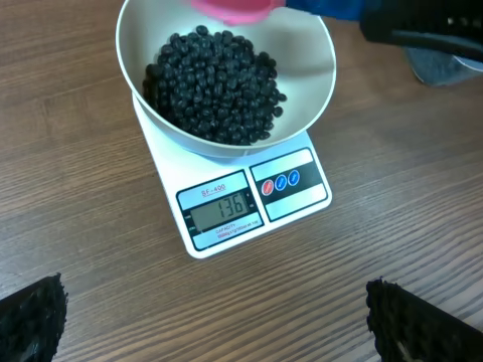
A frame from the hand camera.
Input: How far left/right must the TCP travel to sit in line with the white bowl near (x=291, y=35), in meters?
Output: right 0.060
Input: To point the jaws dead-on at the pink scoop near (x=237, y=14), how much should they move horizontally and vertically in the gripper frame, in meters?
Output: right 0.009, up 0.077
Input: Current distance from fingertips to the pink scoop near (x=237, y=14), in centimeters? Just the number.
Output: 18.6
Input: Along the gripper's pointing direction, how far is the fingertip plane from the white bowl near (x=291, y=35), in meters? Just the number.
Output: 0.251
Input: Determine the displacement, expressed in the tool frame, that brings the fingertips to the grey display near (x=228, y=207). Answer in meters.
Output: right 0.004, down 0.078, forward 0.184
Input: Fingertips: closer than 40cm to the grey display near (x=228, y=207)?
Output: Yes.
